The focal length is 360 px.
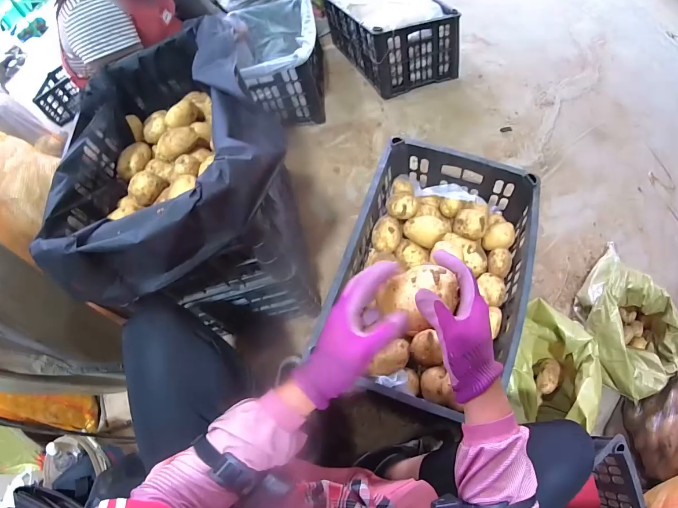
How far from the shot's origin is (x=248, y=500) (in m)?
0.31

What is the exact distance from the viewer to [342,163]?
1.04 metres

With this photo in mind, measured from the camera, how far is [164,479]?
0.29 m

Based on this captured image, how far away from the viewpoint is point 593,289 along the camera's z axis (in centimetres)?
71.5

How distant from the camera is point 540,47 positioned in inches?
46.51

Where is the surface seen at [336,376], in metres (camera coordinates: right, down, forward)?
(-0.001, 0.128, 0.357)

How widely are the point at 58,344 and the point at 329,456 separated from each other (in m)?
0.63

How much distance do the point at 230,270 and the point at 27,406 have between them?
0.67 m

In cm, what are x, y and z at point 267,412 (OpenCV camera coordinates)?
(-7.0, 16.6, 34.0)

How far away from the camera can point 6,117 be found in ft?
1.77

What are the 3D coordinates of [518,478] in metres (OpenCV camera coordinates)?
(0.196, 0.226, 0.280)

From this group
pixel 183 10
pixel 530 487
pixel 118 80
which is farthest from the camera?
pixel 183 10

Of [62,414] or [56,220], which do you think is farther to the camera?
[62,414]

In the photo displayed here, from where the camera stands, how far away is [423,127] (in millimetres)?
1064

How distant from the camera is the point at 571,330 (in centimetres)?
60.7

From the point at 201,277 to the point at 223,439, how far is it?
0.33 m

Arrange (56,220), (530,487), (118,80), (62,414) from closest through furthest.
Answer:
(530,487) → (56,220) → (118,80) → (62,414)

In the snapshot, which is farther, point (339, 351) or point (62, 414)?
point (62, 414)

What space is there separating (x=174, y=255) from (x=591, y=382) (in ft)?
2.50

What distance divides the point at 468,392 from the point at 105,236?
455mm

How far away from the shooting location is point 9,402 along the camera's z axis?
0.51 m

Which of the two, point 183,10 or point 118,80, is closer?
point 118,80

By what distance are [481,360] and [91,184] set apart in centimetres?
67.8
